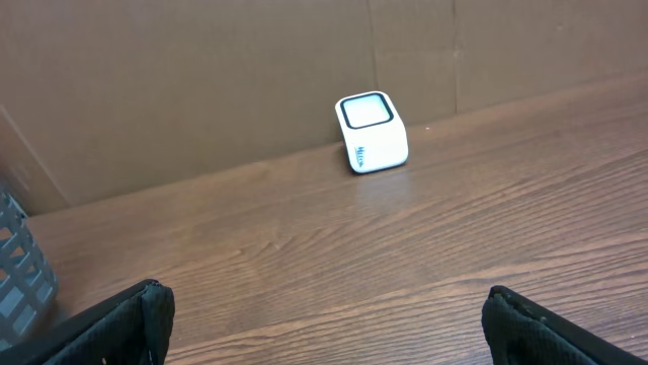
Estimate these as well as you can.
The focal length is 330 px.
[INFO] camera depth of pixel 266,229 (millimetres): 427
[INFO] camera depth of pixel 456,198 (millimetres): 405
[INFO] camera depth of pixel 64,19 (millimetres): 516
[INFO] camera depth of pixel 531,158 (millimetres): 447
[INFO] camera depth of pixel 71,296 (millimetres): 389
